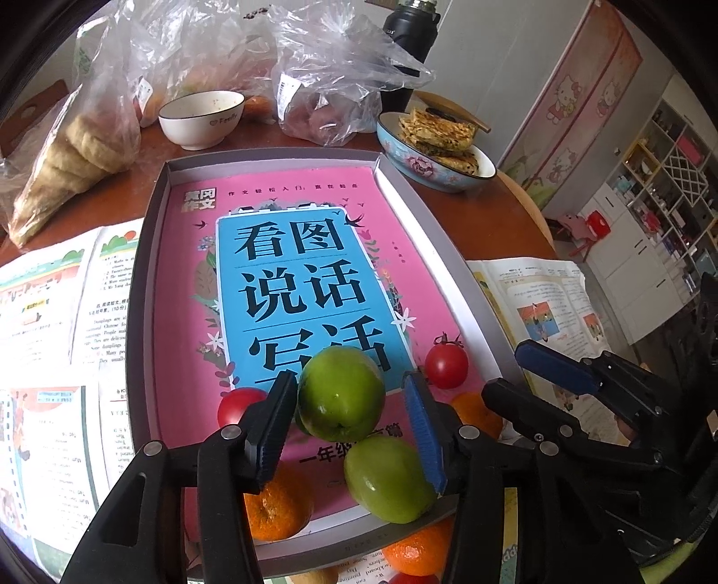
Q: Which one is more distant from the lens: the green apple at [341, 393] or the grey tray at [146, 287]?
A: grey tray
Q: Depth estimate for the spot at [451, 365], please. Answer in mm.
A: 159
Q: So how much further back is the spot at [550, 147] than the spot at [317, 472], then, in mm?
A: 1120
